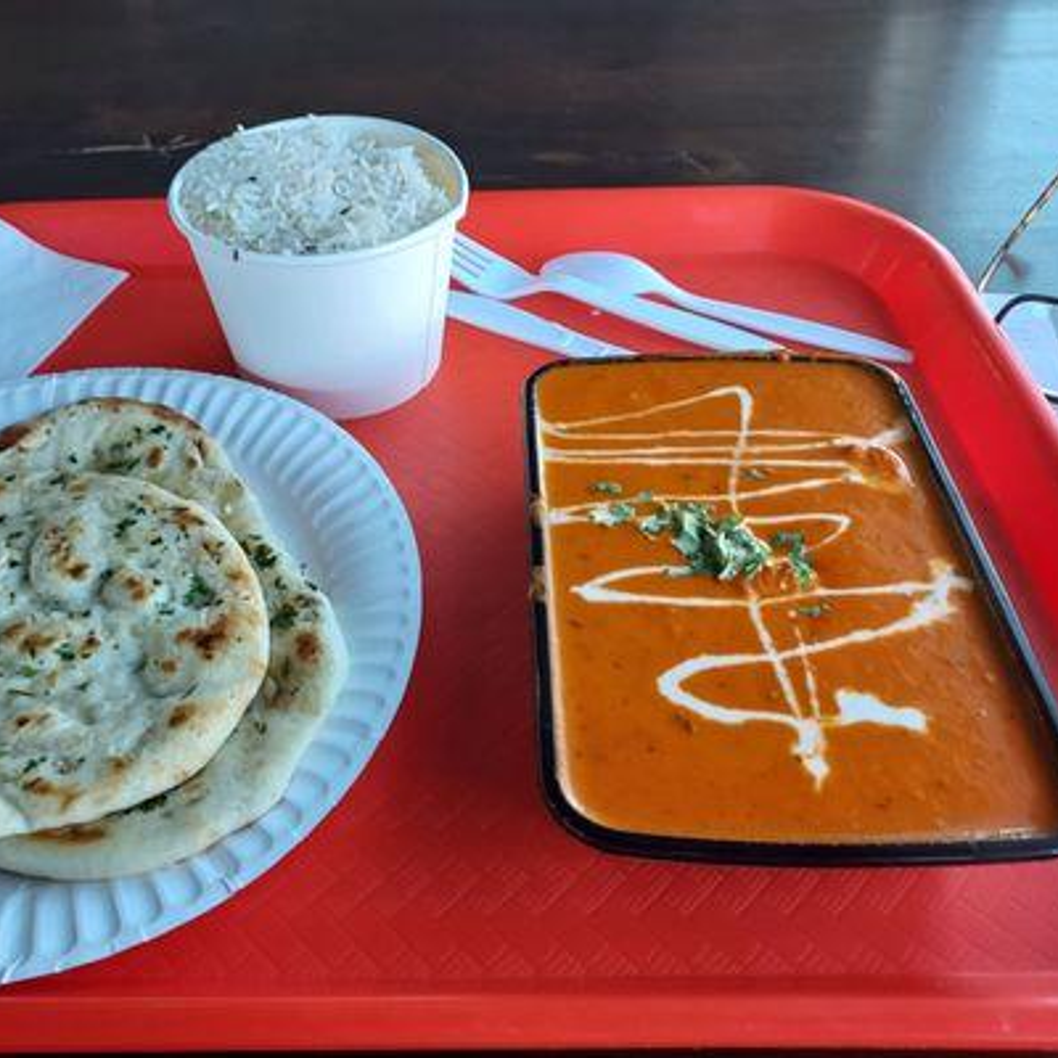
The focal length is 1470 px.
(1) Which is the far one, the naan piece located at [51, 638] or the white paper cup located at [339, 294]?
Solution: I think the white paper cup.
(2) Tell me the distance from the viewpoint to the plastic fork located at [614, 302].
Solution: About 57.0 cm from the camera.
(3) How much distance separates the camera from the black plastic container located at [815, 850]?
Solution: Roughly 37.1 cm from the viewpoint.
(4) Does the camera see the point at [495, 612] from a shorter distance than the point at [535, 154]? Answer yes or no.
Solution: yes
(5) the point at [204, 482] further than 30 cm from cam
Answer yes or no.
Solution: yes
